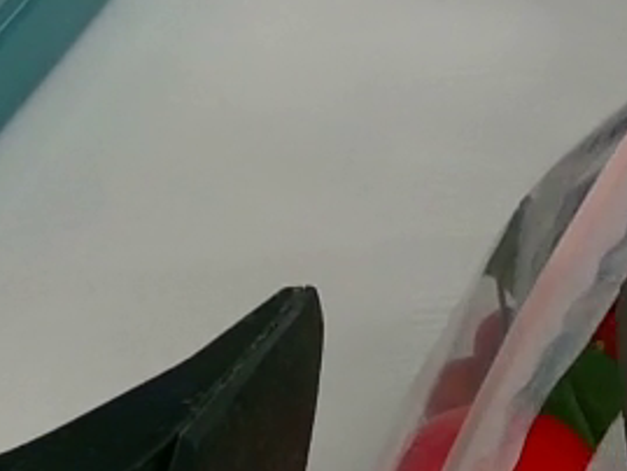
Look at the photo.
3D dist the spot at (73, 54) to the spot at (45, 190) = 9.7 cm
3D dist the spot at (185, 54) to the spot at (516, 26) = 21.0 cm
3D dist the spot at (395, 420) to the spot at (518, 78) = 22.0 cm
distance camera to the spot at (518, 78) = 54.1 cm
